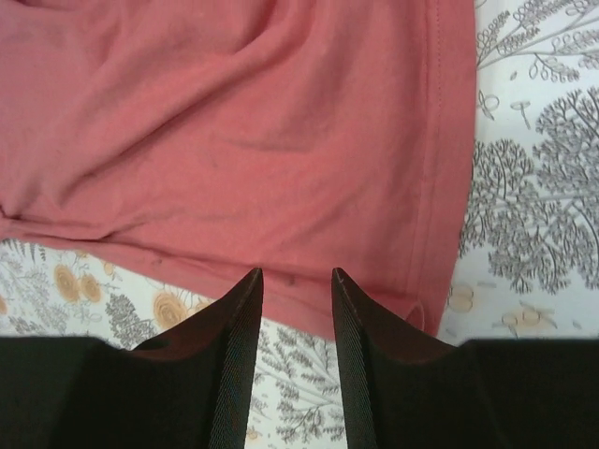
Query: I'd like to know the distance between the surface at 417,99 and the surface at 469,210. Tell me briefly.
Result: approx 5.6 cm
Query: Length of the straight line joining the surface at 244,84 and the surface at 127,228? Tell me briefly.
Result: They're about 15.7 cm apart.
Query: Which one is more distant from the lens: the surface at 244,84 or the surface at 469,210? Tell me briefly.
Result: Looks like the surface at 244,84.
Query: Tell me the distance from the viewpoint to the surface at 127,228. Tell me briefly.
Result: The camera is 29.0 cm from the surface at 127,228.
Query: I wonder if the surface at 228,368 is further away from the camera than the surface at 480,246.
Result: no
